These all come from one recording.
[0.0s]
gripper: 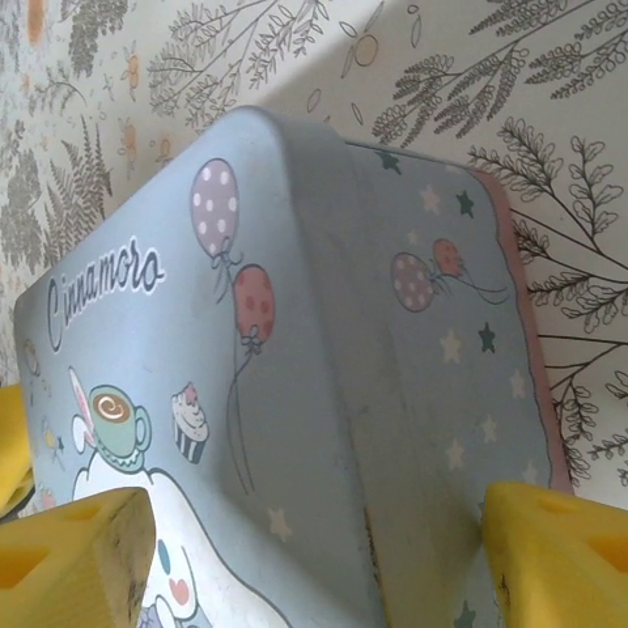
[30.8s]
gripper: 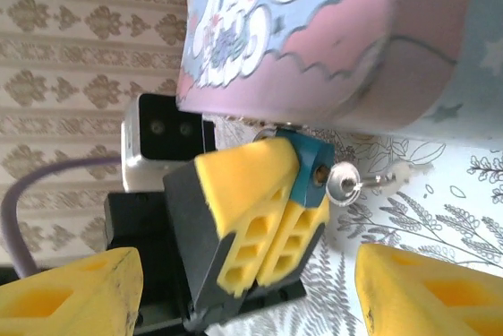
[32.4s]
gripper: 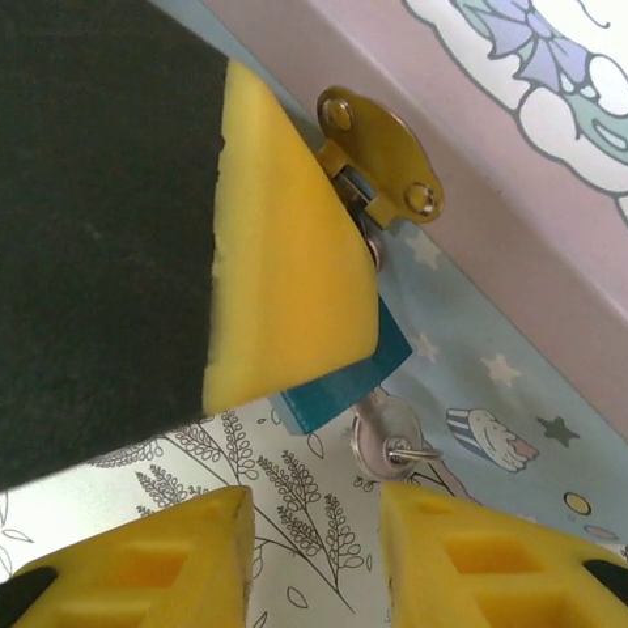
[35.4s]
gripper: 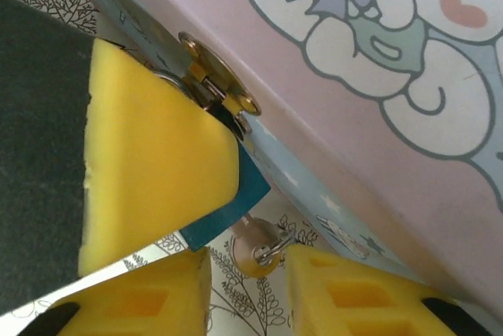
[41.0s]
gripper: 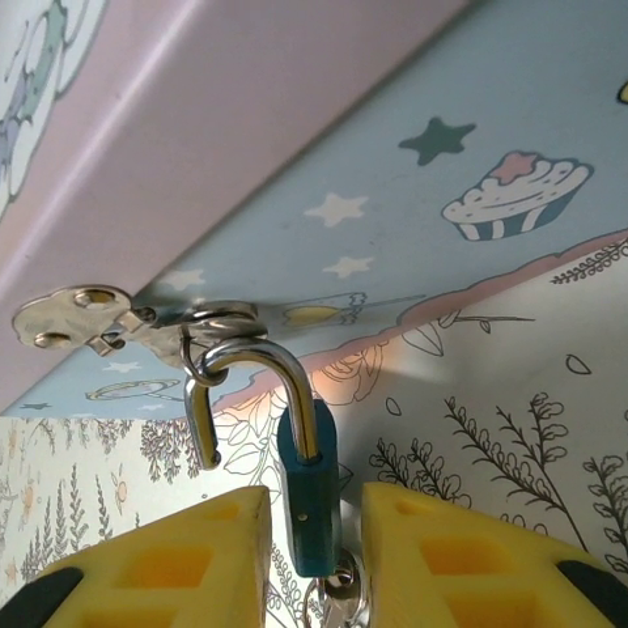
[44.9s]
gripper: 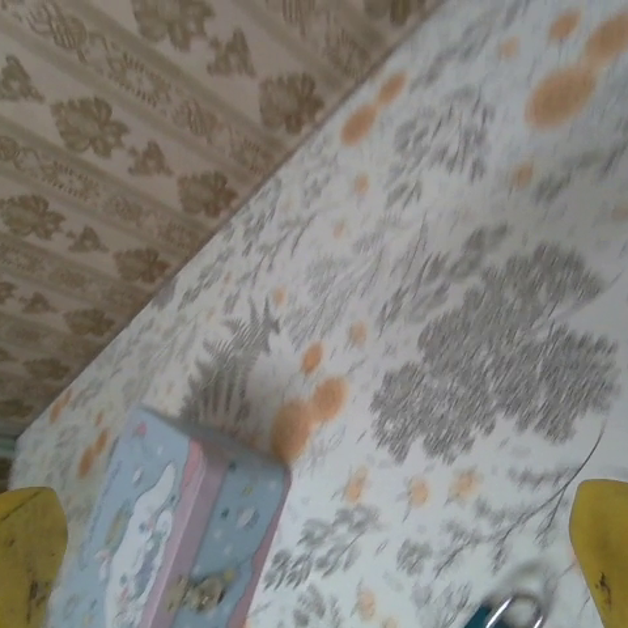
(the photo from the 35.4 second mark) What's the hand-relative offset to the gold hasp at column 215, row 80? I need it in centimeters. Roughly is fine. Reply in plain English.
Should be 1 cm to the left, 5 cm up and 0 cm forward.
